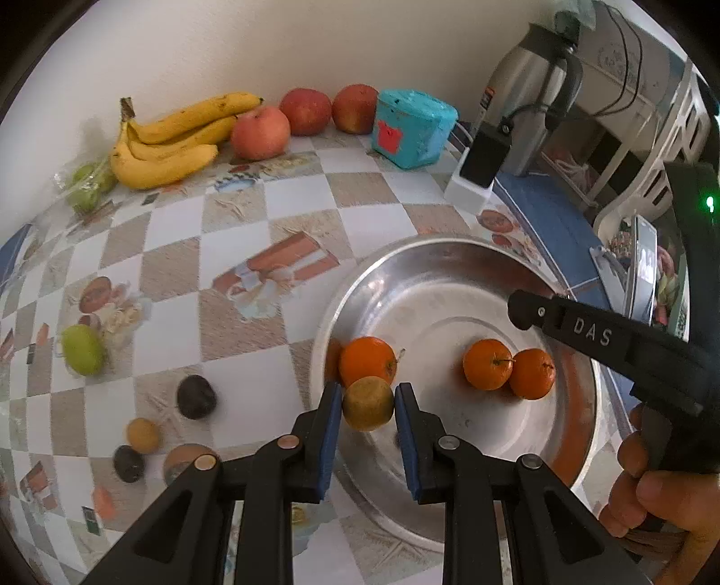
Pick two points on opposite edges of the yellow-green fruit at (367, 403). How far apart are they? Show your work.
Real size ≈ 2.5 cm
Endpoints: (366, 377), (369, 431)
Size in pixels = √((369 - 366)² + (431 - 377)²) = 54 px
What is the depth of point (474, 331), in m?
0.211
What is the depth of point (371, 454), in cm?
15.6
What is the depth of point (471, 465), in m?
0.063
